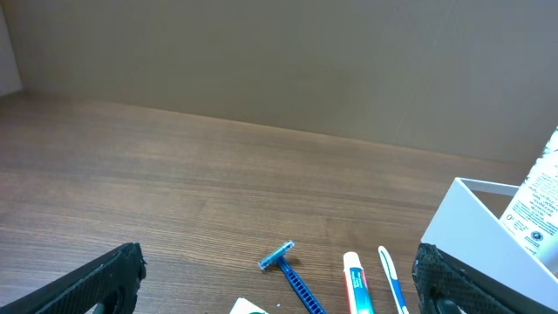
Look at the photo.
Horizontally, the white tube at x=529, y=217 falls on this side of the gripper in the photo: right
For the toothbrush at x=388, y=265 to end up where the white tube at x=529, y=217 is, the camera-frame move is 9.3 centimeters right, 6.9 centimeters up and 7.3 centimeters back.
